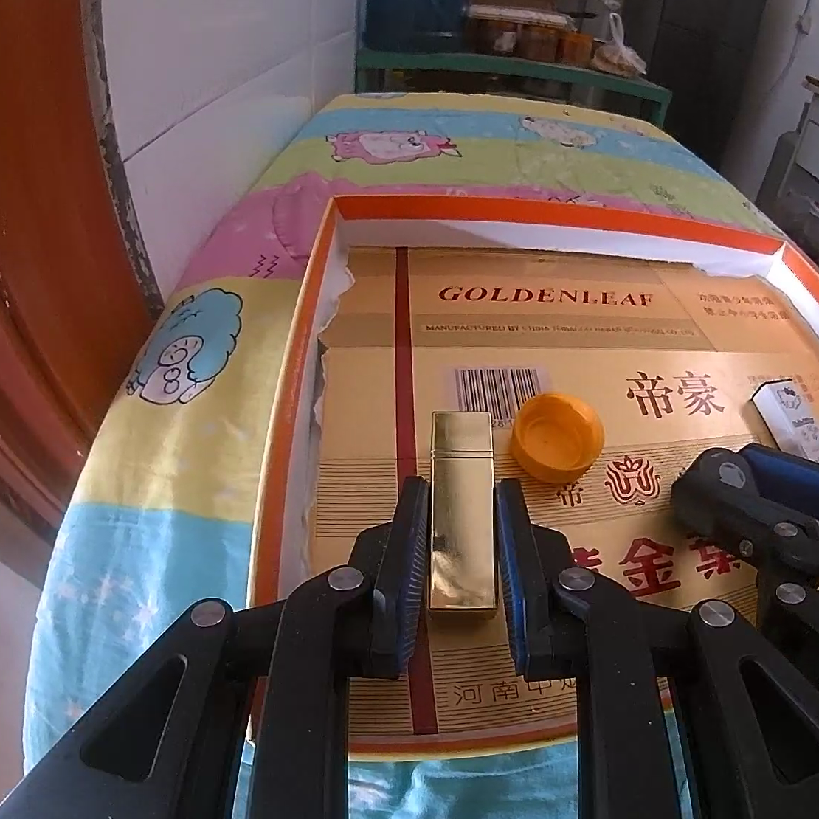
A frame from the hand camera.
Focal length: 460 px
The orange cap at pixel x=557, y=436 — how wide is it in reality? 0.031 meters wide.
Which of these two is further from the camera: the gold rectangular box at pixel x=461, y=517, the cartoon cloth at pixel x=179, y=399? The cartoon cloth lies farther out.
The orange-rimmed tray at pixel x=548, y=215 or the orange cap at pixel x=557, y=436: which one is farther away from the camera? The orange-rimmed tray, I'd say.
